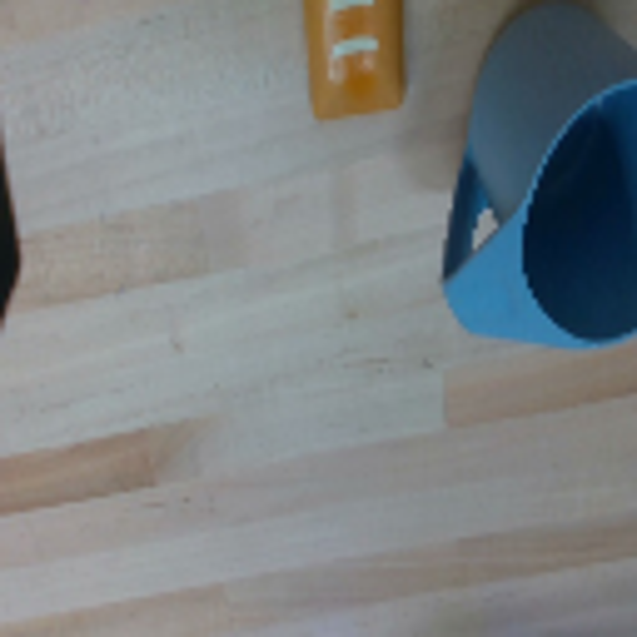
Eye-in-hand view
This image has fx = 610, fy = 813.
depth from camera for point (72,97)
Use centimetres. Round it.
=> 34
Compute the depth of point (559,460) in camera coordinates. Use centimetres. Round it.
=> 42
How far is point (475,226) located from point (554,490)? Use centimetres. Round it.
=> 18
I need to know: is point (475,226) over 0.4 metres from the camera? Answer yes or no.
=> no
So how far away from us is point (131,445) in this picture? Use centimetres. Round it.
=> 42
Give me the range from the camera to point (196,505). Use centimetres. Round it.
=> 44
